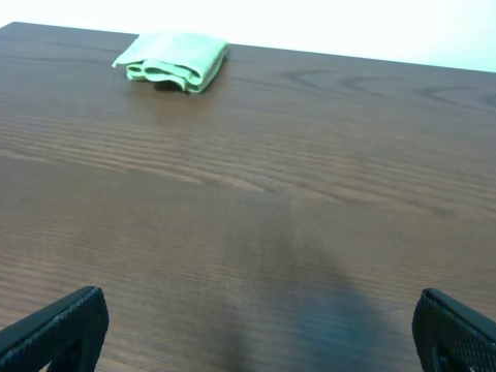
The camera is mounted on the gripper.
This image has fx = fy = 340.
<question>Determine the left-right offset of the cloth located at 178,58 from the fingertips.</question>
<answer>left by 4.1 inches</answer>
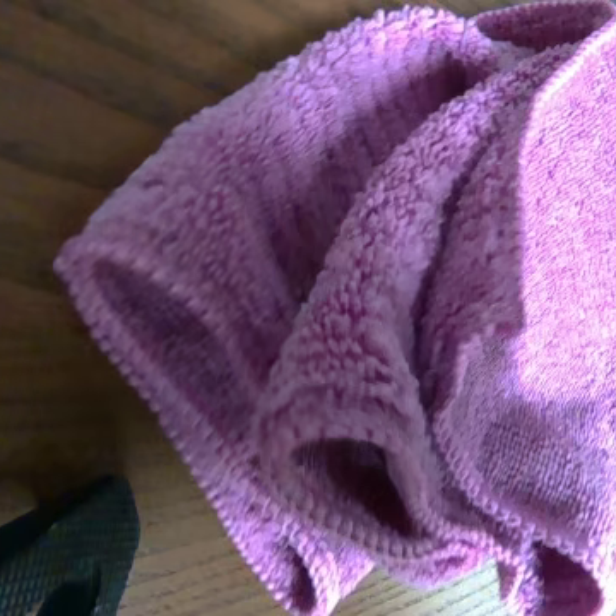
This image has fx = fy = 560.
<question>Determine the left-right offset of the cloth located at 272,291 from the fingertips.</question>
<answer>left by 0.8 inches</answer>
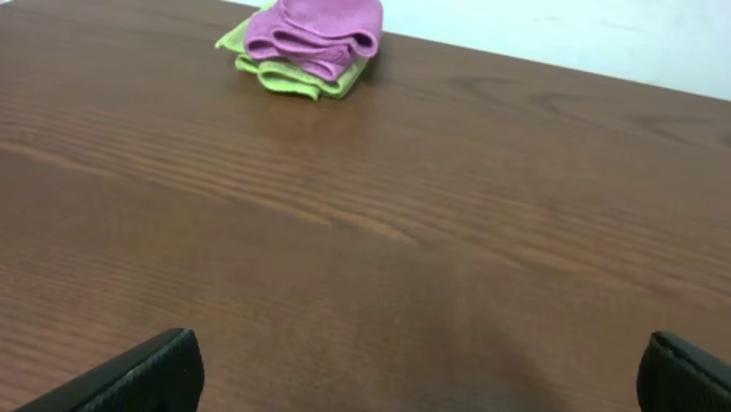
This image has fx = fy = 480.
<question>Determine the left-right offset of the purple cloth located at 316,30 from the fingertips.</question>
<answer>left by 3.6 inches</answer>
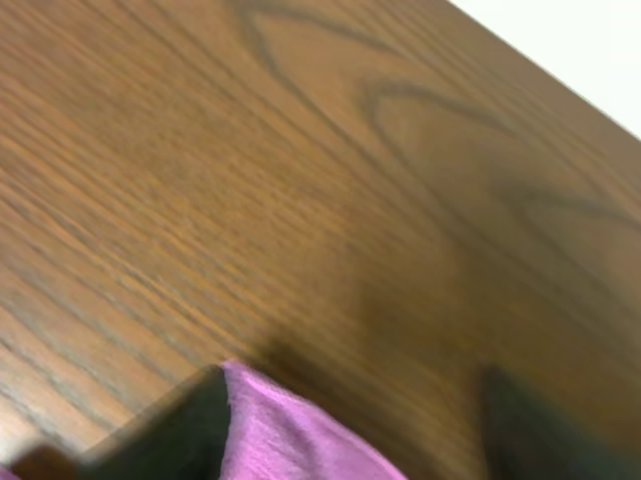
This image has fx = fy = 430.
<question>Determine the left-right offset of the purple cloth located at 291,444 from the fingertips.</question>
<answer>left by 1.0 inches</answer>
